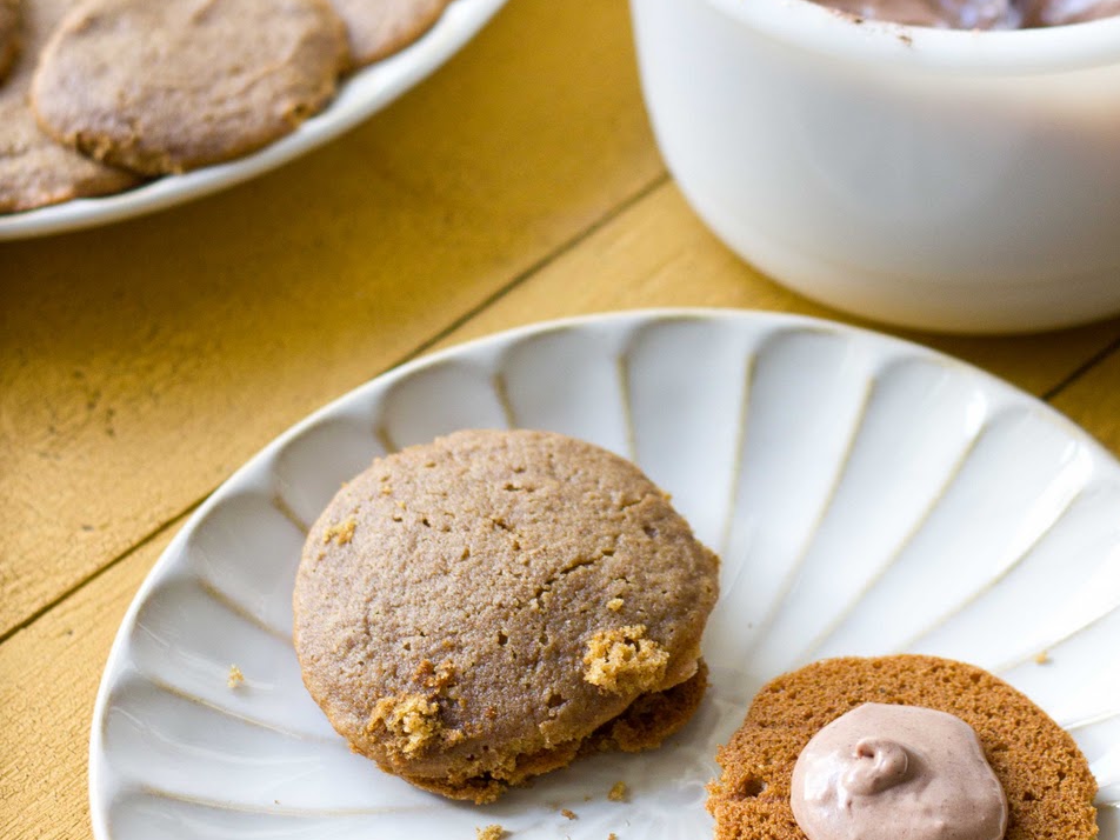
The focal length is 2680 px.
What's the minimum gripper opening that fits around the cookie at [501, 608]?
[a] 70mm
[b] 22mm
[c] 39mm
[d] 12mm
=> a
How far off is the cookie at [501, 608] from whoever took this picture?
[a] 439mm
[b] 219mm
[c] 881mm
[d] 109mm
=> a
